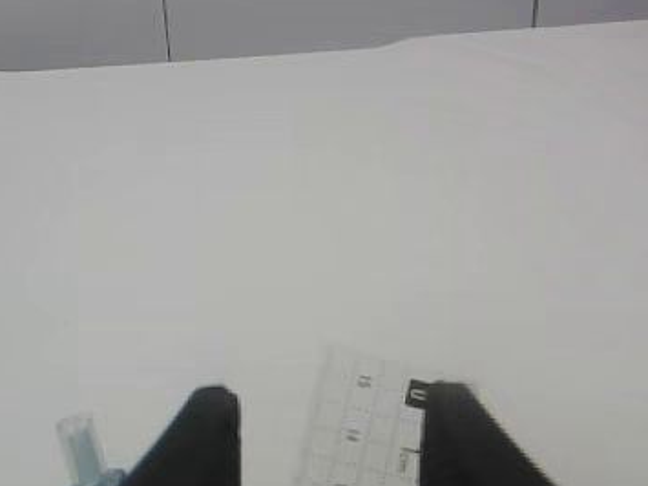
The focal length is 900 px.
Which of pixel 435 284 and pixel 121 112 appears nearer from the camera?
pixel 435 284

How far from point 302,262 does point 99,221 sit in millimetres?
125

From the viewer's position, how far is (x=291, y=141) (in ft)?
2.00

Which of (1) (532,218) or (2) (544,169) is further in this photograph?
(2) (544,169)

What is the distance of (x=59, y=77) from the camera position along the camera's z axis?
0.74 m

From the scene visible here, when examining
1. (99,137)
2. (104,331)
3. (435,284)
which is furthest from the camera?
(99,137)

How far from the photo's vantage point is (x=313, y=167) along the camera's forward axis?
574 millimetres

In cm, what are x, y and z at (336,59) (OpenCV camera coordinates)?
(1.1, -15.9, 77.4)

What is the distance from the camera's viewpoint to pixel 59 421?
0.36 meters

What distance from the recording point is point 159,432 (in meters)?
0.35

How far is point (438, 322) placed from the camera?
0.42 meters

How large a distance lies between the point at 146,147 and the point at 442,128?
205mm

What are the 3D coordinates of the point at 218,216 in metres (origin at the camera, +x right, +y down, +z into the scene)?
(-0.061, -0.015, 0.514)

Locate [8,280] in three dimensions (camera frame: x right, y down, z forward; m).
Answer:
(-0.159, 0.019, 0.453)

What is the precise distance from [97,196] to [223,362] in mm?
192

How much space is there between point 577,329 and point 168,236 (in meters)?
0.22

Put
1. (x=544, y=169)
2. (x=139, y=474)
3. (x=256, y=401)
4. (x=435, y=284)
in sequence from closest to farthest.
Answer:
1. (x=139, y=474)
2. (x=256, y=401)
3. (x=435, y=284)
4. (x=544, y=169)

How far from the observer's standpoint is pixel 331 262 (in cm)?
46.7

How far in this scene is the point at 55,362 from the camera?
1.287ft

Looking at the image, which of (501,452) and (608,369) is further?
(608,369)

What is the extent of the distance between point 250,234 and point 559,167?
0.682 feet

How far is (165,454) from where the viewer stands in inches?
3.86

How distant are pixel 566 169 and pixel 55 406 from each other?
13.68 inches
